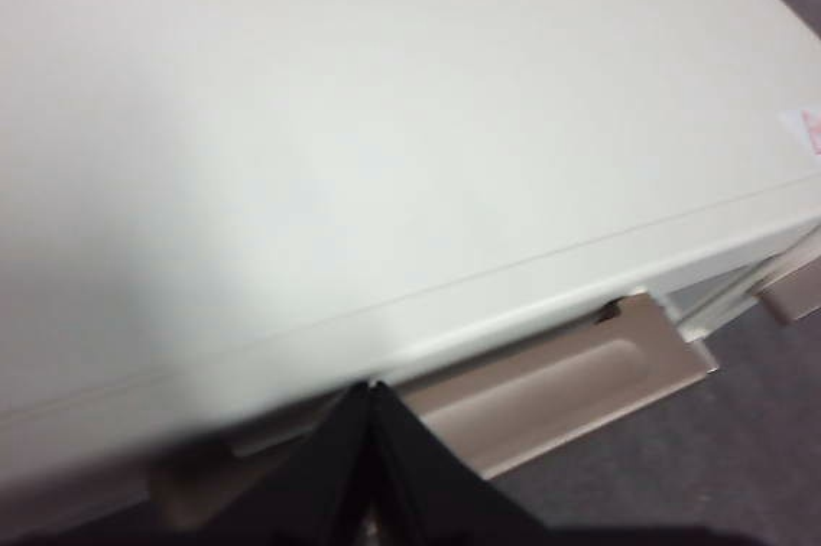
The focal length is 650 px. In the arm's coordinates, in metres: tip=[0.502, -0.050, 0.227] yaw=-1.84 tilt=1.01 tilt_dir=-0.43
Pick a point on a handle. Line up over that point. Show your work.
Handle: at (548, 395)
Going straight down, the gripper lands at: (373, 433)
Gap right in the image ≈ 0.046 m
Gap up in the image ≈ 0.019 m
Image right, in the arm's axes = (cos(yaw), sin(yaw)) = (cos(-1.84), sin(-1.84)) = (-0.266, -0.964)
Image up, in the arm's axes = (-sin(yaw), cos(yaw)) = (0.964, -0.266)
Move = gap right × image right + gap up × image up = 0.046 × (-0.266, -0.964) + 0.019 × (0.964, -0.266) = (0.006, -0.049) m
Target = tip + move = (0.502, -0.050) + (0.006, -0.049) = (0.508, -0.099) m
Length of the move = √(0.006² + (-0.049)²) = 0.049 m
Lined up before the move (within 0.02 m)? 0.049 ≥ 0.02, so no
